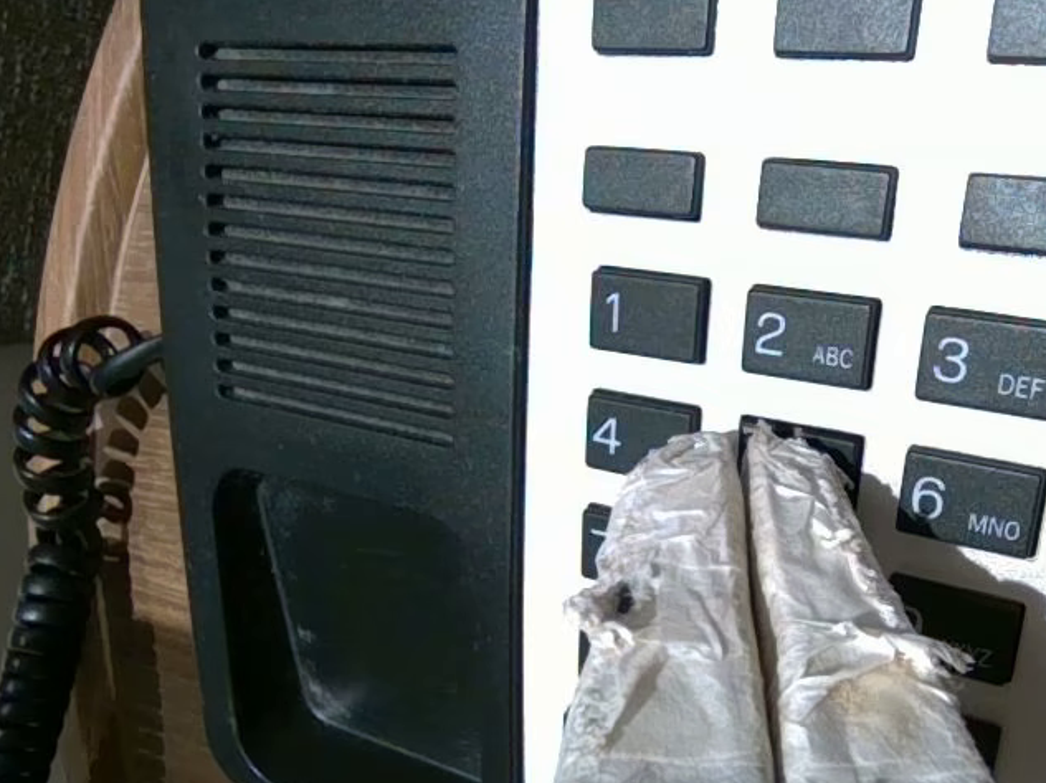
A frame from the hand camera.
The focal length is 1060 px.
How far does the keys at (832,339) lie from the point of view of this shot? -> 0.116 metres, roughly.
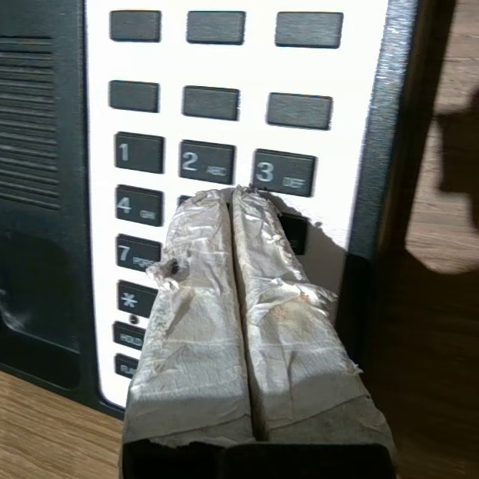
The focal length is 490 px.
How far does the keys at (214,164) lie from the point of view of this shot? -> 0.126 metres, roughly.
